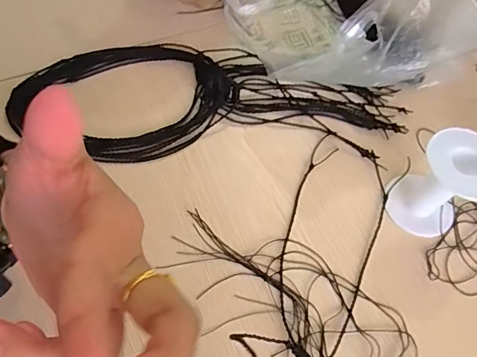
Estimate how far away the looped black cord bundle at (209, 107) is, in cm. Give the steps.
Endpoints: (4, 107), (407, 110)
Actual span ≈ 37.1 cm
Span in pixels = sqrt((407 - 4)^2 + (110 - 107)^2) = 403 px
Focal length ≈ 420 px
Distance = focal length * actual span / span in pixels = 420 * 37.1 / 403 = 38.7 cm
